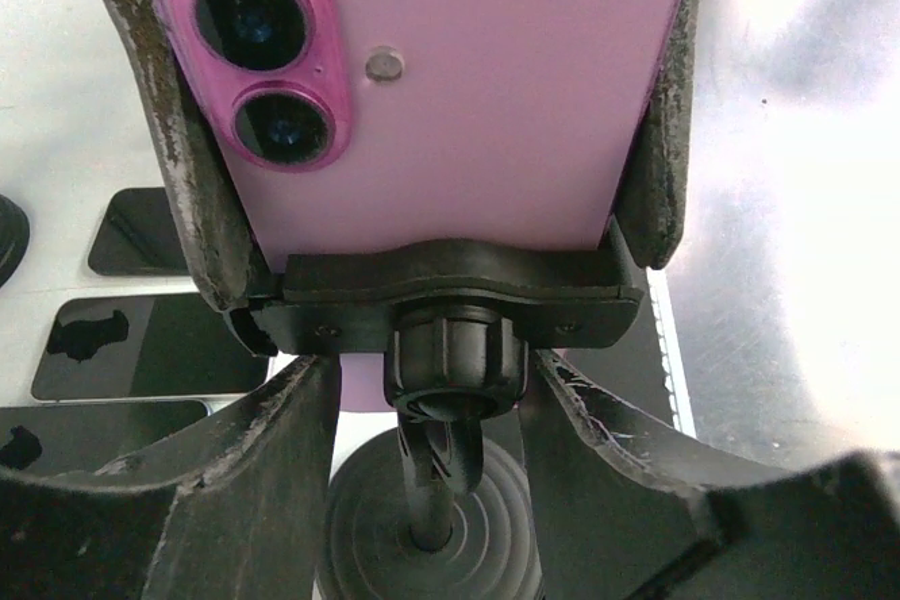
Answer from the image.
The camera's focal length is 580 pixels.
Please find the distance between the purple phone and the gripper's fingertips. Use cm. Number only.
7.9
